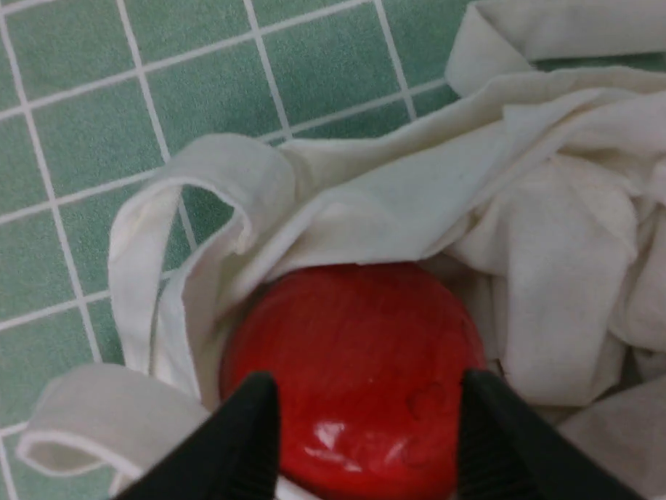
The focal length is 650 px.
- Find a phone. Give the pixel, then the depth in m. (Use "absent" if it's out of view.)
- absent
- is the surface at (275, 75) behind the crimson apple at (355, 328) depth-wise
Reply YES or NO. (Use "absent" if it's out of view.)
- YES.
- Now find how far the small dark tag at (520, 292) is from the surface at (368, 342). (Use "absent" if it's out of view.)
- absent
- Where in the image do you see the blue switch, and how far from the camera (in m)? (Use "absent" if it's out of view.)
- absent
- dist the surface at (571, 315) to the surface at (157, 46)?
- Approx. 0.175 meters.
